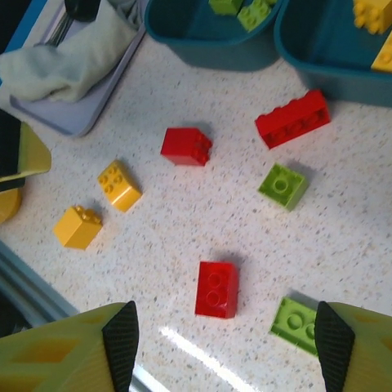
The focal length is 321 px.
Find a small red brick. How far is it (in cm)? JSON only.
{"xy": [217, 287], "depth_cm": 28.3}
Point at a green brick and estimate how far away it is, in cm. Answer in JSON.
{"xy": [298, 323], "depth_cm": 25.8}
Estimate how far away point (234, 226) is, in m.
0.314
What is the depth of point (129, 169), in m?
0.392
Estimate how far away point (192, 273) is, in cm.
32.0
